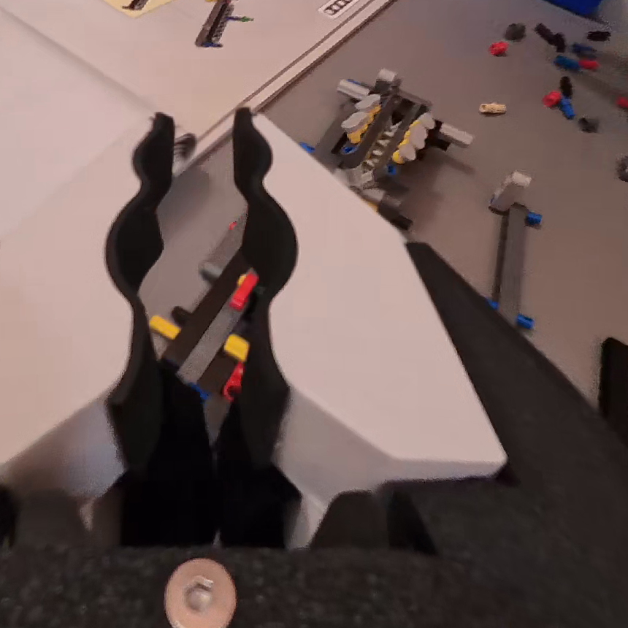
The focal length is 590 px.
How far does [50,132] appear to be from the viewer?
0.705 ft

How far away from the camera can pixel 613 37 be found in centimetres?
43.9

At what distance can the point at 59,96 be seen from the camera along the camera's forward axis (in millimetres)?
224

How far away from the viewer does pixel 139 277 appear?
0.111 metres

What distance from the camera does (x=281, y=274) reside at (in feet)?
0.323

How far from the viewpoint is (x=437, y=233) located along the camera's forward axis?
0.941 feet
